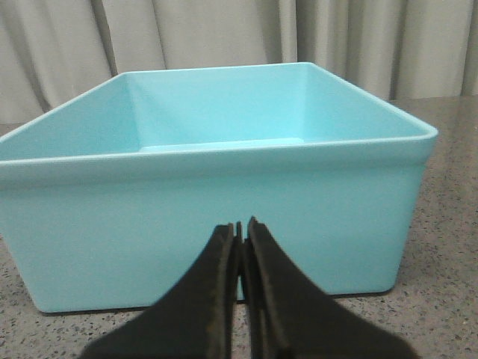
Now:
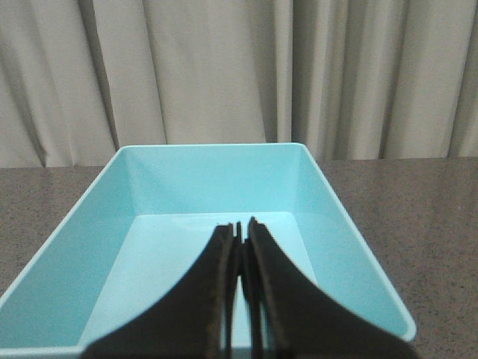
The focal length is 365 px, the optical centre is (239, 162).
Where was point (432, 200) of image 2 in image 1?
[448, 125]
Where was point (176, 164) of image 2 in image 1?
[179, 90]
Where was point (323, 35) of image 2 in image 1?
out of view
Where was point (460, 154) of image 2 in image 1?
[473, 92]
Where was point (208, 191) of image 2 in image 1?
[213, 118]
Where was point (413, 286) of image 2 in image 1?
[431, 185]
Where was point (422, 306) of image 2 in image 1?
[442, 198]
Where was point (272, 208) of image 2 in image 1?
[281, 135]
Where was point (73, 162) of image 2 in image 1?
hidden
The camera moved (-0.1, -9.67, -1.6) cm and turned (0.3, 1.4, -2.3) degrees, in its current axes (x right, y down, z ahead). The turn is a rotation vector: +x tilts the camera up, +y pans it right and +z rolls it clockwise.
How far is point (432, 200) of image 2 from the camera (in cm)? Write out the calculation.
In image 1: (448, 125)
Lens distortion: small
With the camera's turn undone = (448, 125) rotated by (-0.3, -1.4, 2.3) degrees = (437, 136)
Parallax in y = 136 - 200 = -64 px
Pixels from centre = 136 - 162 = -26 px
Depth = (focal length * move down - pixels from centre * move ahead) / parallax = (365 * (-9.67) - (-26) * (-1.6)) / (-64) = (-3529.55 - 41.6) / (-64) = -3571.15 / (-64) = 55.8 cm
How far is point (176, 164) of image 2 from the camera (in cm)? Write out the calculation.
In image 1: (179, 90)
Lens distortion: small
With the camera's turn undone = (179, 90) rotated by (-0.3, -1.4, 2.3) degrees = (173, 89)
Parallax in y = 89 - 164 = -75 px
Pixels from centre = 89 - 162 = -73 px
Depth = (focal length * move down - pixels from centre * move ahead) / parallax = (365 * (-9.67) - (-73) * (-1.6)) / (-75) = (-3529.55 - 116.8) / (-75) = -3646.35 / (-75) = 48.6 cm
